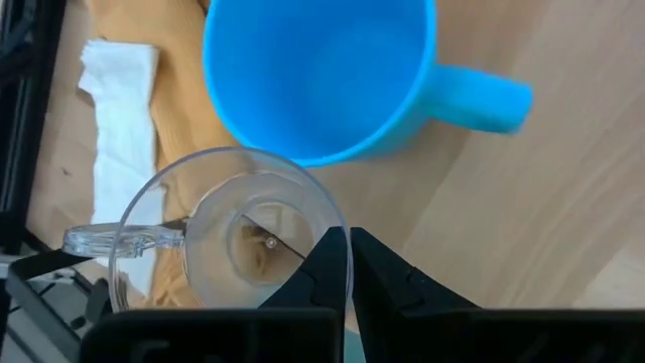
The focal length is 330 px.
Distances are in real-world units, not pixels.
[request] What is the distance between pixel (485,173) and pixel (25,204), measured point to point? Reply in plain English.
[reply] The distance separating pixel (485,173) and pixel (25,204) is roughly 21.0in.
[request] farther from camera: pixel (107,135) or pixel (563,290)? Reply in plain English.
[reply] Of the two, pixel (107,135) and pixel (563,290), the farther is pixel (107,135).
[request] Between pixel (420,266) and pixel (107,135), what's the distance? Reply in plain English.
[reply] The estimated distance from pixel (107,135) to pixel (420,266) is 12.7in.
